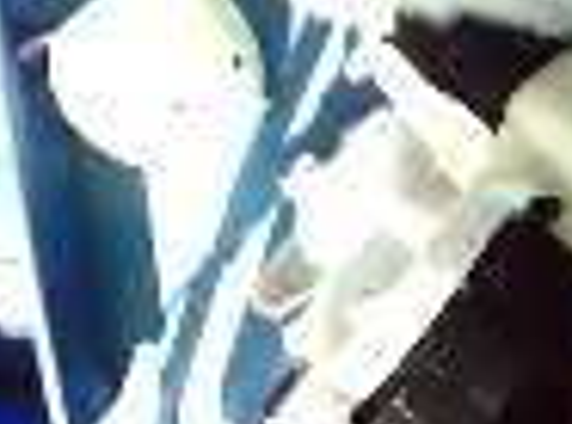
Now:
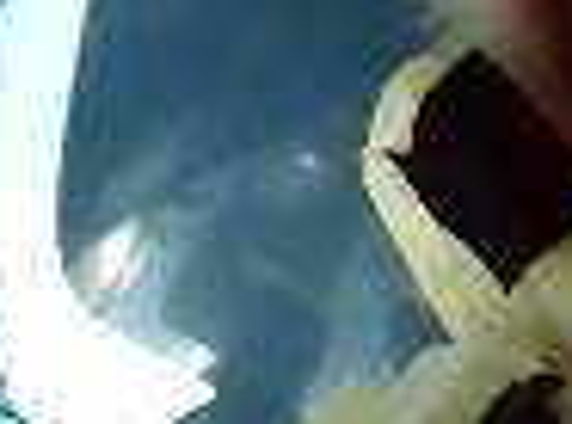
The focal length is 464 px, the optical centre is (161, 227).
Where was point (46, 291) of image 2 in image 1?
[203, 423]
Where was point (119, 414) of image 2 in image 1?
out of view
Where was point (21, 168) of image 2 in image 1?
[202, 367]
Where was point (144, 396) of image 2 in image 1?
out of view
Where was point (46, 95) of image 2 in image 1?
[220, 338]
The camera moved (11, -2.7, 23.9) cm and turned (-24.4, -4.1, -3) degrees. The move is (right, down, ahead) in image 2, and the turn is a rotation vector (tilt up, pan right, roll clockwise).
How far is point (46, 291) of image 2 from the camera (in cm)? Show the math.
Same point in image 1: (203, 423)
Lens distortion: too large to triangulate
Estimated depth ≈ 18.8 cm
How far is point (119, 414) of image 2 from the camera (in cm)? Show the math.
Same point in image 1: out of view, so can't triangulate
Estimated depth ≈ 20.9 cm
